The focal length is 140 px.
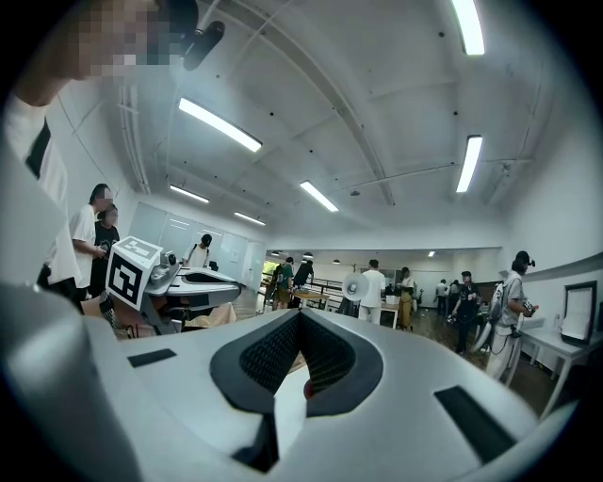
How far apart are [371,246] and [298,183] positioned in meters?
2.662

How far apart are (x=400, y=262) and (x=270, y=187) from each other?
20.742ft

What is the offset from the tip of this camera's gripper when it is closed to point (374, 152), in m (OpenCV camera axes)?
(1.245, -1.567, 1.919)

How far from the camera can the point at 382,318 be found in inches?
147.35

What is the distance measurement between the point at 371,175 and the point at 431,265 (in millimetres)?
5424

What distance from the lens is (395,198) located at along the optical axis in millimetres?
3264

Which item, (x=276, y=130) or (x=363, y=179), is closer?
(x=276, y=130)

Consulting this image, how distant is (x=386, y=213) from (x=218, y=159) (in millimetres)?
4711

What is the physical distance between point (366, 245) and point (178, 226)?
625.4 cm

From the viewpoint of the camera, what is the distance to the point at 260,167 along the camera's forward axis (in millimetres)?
3325

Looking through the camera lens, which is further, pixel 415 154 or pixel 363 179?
pixel 363 179

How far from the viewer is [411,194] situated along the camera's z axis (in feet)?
9.602

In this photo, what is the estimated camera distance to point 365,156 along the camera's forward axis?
223.8 cm

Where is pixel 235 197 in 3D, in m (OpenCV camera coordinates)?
(-2.433, -1.637, 4.868)

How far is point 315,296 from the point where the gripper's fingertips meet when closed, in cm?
370.9

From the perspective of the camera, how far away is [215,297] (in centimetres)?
18.8

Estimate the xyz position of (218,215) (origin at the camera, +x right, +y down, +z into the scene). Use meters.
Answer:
(-3.299, -1.055, 5.171)

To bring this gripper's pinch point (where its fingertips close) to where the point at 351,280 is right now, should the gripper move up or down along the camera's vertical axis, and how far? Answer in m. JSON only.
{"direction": "down", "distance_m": 0.157}

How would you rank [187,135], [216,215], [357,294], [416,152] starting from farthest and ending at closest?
[216,215]
[187,135]
[416,152]
[357,294]

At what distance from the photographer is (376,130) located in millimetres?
1736

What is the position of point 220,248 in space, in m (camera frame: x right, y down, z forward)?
(-3.210, 0.260, 5.285)

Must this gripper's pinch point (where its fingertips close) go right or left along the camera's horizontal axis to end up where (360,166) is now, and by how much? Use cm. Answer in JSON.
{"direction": "right", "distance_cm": 127.1}

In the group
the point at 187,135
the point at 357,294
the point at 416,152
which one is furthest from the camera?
the point at 187,135

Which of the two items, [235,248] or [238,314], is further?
[235,248]

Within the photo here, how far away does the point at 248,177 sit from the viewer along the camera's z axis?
380.8 centimetres

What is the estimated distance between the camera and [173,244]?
13.345 feet

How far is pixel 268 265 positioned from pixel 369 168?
18.303 feet
